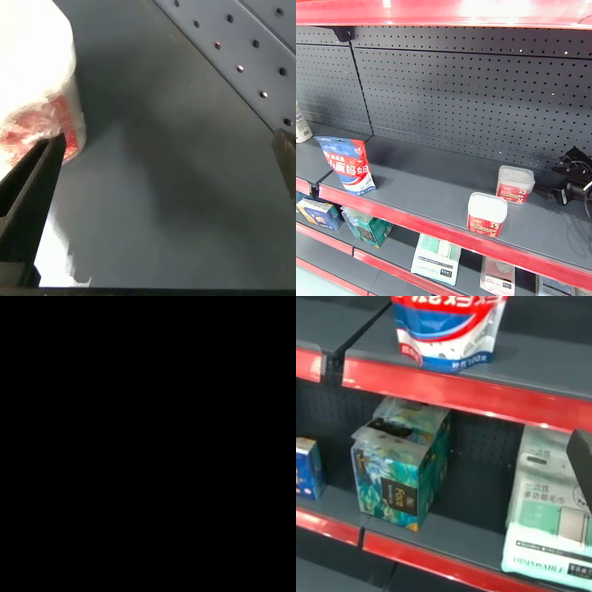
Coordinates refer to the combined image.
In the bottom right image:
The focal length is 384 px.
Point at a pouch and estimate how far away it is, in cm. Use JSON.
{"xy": [448, 300], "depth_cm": 42.9}
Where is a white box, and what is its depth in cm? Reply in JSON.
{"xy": [557, 521], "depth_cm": 69.8}
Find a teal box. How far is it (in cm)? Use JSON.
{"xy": [397, 463], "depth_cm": 65.6}
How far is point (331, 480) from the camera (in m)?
0.849
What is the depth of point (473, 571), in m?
0.709
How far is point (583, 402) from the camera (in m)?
0.437
